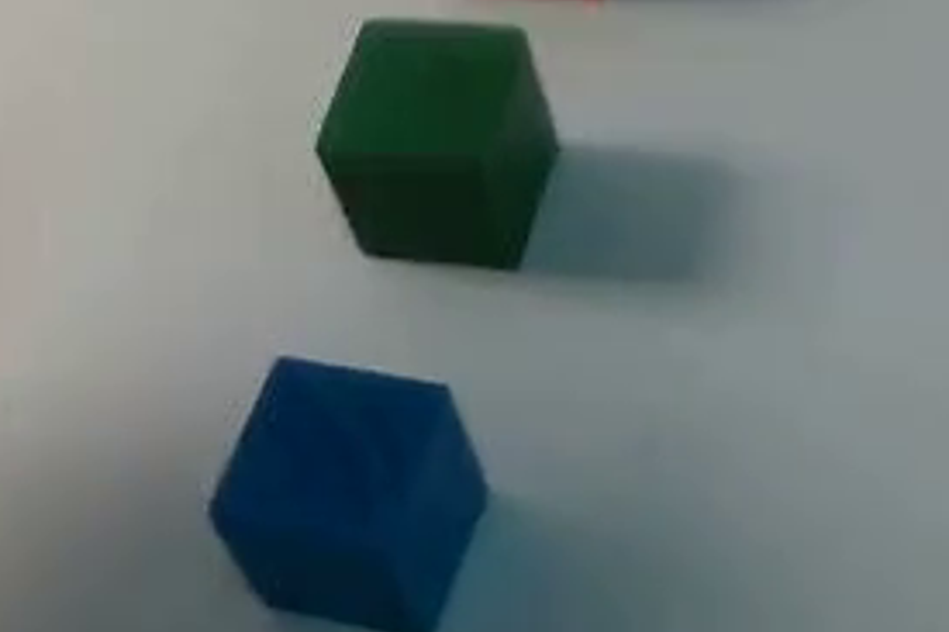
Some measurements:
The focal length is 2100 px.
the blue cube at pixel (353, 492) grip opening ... 6.6 cm.
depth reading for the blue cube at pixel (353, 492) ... 51.3 cm.
